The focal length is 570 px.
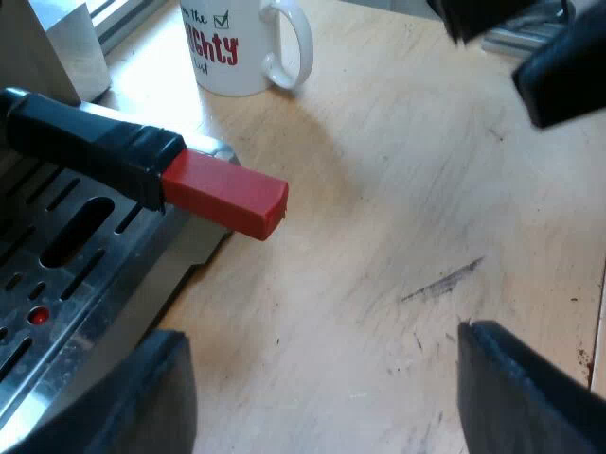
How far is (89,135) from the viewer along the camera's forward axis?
8.99 inches

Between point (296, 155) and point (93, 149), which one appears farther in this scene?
point (296, 155)

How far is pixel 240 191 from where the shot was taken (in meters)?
0.218

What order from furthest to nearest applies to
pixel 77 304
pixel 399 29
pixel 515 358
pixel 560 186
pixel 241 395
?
1. pixel 399 29
2. pixel 560 186
3. pixel 241 395
4. pixel 77 304
5. pixel 515 358

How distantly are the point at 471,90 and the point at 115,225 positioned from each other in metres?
0.334

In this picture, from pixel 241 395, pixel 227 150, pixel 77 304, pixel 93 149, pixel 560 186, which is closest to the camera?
pixel 93 149

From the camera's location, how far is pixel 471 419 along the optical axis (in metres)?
0.113

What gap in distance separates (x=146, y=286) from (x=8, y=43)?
0.174 meters

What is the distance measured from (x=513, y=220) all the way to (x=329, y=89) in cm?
20.3

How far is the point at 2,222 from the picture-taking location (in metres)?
0.335

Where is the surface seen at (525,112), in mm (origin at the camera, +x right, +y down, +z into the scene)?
(181, -110, 490)

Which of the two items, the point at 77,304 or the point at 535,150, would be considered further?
the point at 535,150

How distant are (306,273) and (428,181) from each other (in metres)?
0.127

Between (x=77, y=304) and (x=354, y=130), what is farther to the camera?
(x=354, y=130)

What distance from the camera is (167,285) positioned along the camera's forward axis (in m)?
0.337

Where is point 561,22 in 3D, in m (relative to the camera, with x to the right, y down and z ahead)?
(0.235, -0.206, 0.544)

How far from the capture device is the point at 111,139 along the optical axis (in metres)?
0.227

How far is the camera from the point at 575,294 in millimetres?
370

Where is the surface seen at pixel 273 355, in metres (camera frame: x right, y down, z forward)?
(-0.022, 0.068, 0.343)

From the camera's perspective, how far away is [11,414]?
0.860 ft

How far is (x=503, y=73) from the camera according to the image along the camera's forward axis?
526 mm

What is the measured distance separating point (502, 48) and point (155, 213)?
0.380 metres

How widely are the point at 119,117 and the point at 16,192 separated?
8.9cm
